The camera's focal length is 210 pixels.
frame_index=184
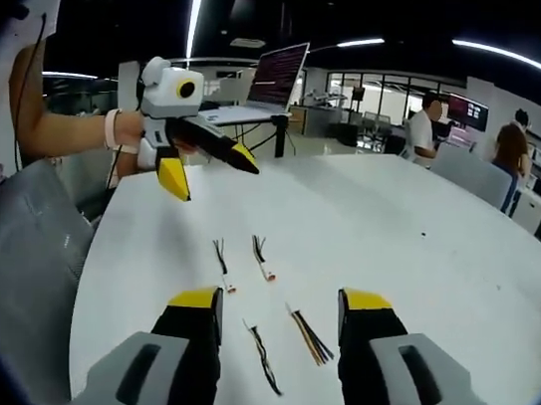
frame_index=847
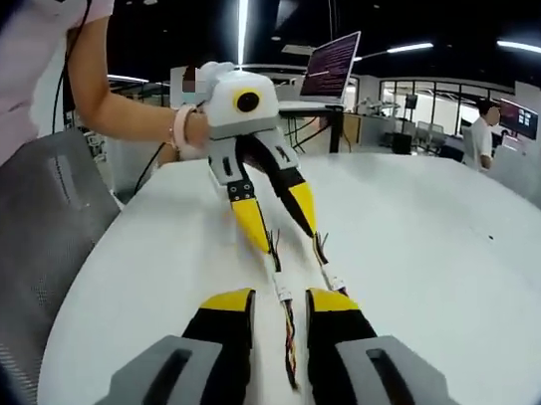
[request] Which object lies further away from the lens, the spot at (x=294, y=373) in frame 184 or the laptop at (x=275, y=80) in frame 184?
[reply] laptop at (x=275, y=80) in frame 184
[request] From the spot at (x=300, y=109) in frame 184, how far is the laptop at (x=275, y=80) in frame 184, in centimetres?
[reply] 466.3
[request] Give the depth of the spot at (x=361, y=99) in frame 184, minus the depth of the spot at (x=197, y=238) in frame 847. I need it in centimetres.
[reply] 422.1
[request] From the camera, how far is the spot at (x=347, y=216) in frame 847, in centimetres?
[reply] 29.2
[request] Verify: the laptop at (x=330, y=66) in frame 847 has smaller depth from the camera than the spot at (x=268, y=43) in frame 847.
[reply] Yes
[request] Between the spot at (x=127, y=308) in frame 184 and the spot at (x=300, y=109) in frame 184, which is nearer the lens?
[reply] spot at (x=127, y=308) in frame 184
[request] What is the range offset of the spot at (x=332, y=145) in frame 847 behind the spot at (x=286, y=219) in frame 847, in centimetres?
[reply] 48.1
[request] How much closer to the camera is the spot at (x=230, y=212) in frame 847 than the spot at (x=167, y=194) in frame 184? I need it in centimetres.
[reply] 13.4
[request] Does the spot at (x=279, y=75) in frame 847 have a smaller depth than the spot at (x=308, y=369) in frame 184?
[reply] No
